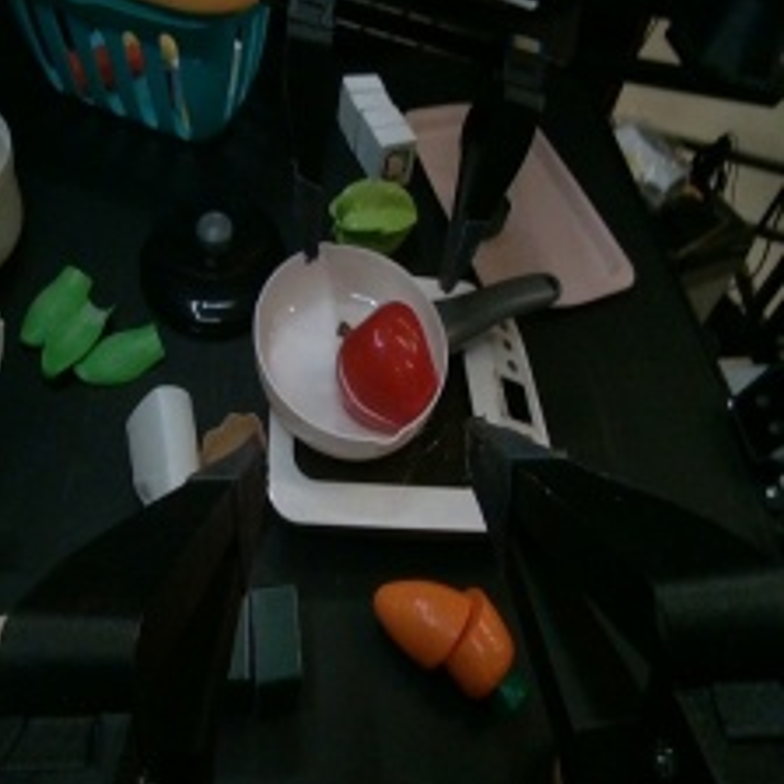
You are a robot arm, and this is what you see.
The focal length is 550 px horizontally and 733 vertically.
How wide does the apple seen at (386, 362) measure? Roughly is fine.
5cm
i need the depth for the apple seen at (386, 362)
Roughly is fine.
29cm
